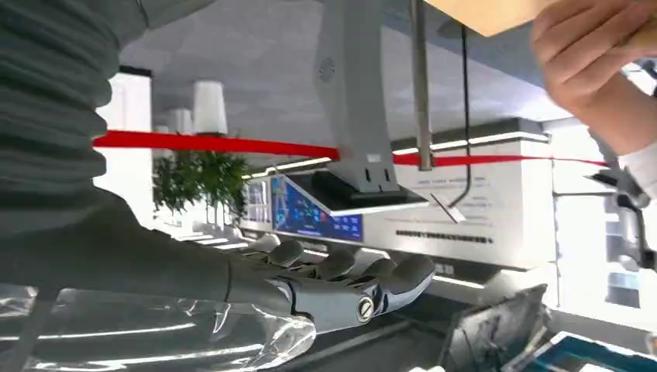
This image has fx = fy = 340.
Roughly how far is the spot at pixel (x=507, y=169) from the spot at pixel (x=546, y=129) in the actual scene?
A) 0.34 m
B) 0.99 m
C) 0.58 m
B
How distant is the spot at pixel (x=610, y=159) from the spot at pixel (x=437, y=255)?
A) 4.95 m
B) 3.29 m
B
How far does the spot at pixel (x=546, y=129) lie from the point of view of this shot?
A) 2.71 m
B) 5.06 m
B
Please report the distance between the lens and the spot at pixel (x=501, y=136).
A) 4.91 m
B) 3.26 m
A
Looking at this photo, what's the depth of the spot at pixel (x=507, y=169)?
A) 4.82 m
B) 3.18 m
A
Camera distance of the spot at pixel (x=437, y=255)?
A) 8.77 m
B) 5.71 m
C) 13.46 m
B
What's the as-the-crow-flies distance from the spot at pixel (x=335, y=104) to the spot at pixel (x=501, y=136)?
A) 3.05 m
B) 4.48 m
B
